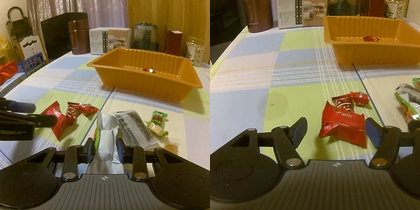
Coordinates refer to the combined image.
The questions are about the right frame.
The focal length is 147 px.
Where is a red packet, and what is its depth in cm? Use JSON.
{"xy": [342, 127], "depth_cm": 16.8}
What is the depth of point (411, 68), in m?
0.32
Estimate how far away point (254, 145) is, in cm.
6.9
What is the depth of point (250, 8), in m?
0.41
